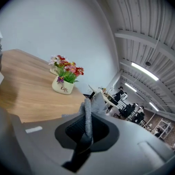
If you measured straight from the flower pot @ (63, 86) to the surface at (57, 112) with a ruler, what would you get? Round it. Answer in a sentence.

The Euclidean distance from the flower pot @ (63, 86) to the surface at (57, 112) measures 14 centimeters.

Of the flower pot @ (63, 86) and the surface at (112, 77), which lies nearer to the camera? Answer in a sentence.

When the flower pot @ (63, 86) and the surface at (112, 77) are compared by distance to the camera, the closer is the flower pot @ (63, 86).

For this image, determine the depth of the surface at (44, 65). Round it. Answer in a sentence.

From where the picture was taken, the surface at (44, 65) is about 45 centimeters away.

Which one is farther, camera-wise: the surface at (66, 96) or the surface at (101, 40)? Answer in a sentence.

Between the surface at (101, 40) and the surface at (66, 96), the one that lies farther from the camera is the surface at (101, 40).

